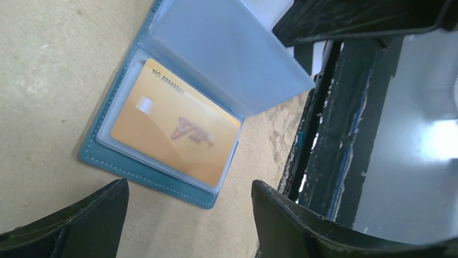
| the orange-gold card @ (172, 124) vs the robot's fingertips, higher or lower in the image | higher |
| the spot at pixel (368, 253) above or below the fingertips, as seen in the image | below |
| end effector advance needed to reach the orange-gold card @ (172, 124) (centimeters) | 4.0 |
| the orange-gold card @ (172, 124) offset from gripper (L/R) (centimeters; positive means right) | -1.1 |
